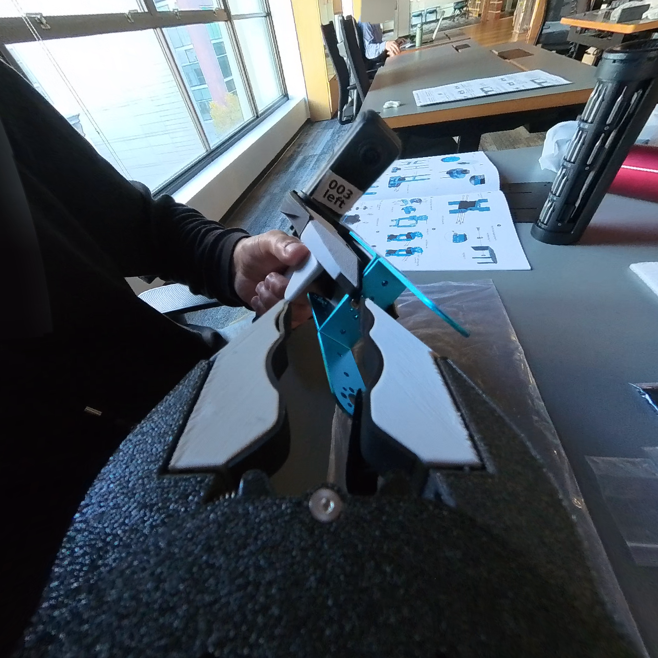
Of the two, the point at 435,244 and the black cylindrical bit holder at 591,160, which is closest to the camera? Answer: the black cylindrical bit holder at 591,160
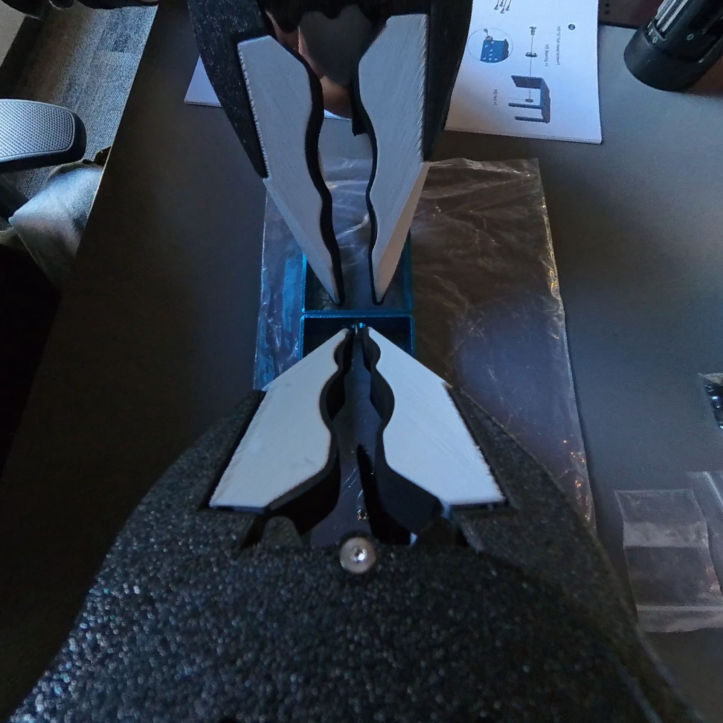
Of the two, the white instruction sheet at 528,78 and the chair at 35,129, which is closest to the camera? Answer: the white instruction sheet
